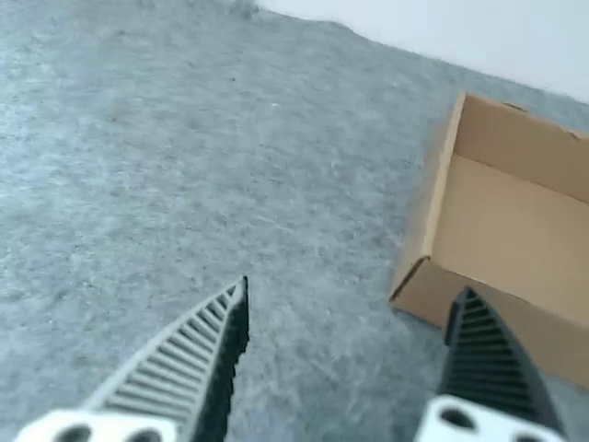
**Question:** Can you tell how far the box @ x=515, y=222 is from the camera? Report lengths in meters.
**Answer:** 0.336

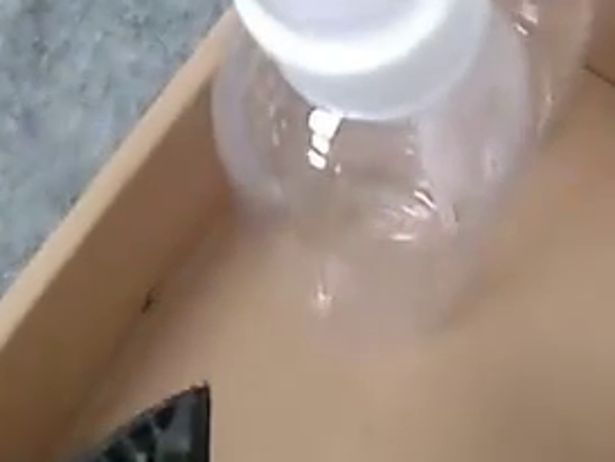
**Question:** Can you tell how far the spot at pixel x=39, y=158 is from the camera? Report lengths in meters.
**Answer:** 0.227

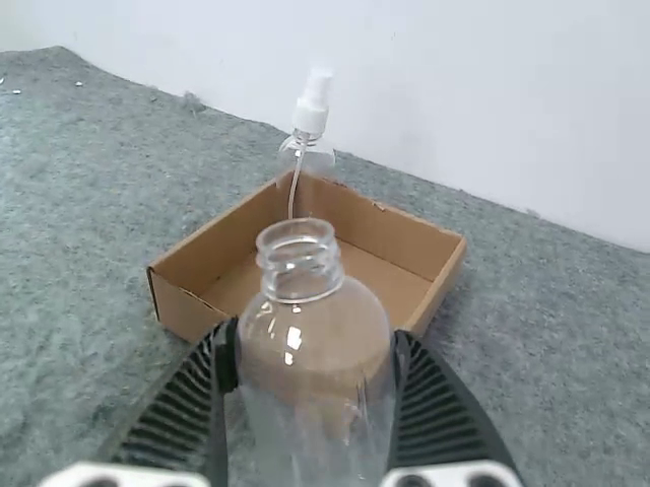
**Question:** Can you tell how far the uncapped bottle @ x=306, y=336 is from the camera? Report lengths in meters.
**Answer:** 0.111

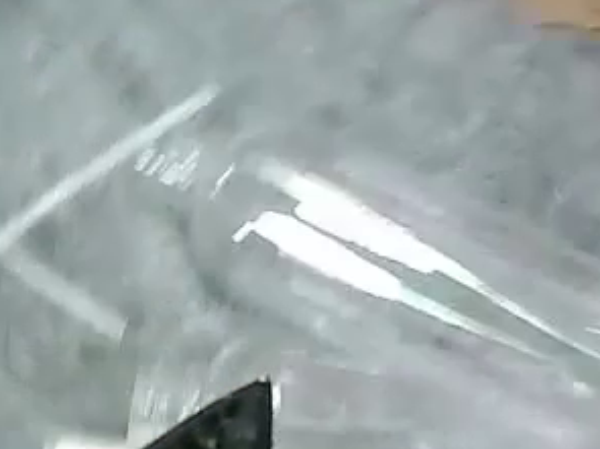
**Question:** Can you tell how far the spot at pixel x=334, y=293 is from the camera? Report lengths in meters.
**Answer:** 0.232

